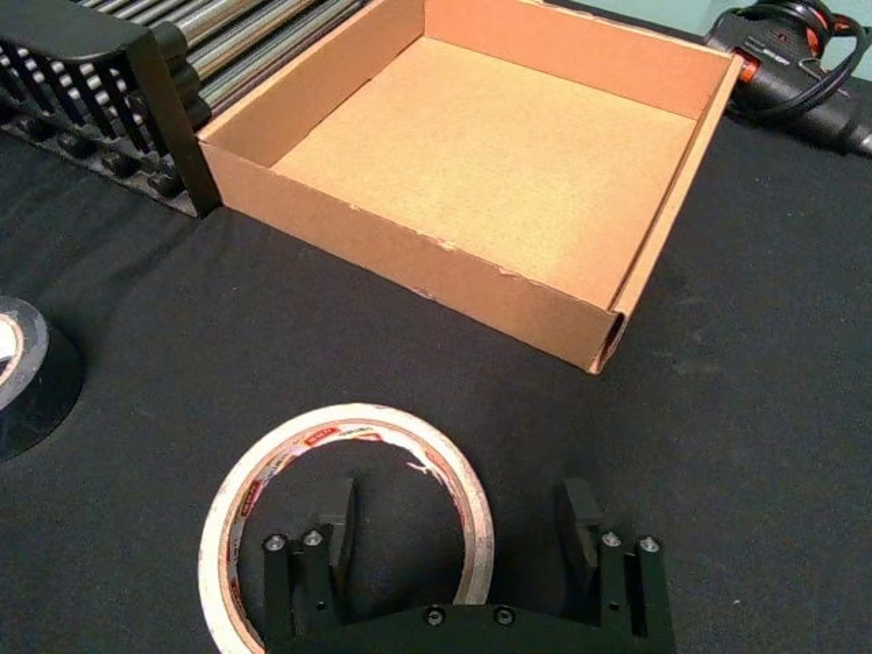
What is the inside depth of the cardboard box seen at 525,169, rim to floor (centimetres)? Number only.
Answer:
3.8
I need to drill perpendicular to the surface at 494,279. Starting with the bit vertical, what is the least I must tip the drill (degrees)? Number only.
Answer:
89
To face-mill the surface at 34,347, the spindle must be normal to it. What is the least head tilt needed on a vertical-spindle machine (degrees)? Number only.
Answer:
9
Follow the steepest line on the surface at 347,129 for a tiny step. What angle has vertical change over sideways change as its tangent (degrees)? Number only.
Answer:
1
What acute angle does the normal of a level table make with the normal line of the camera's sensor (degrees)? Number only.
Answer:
35
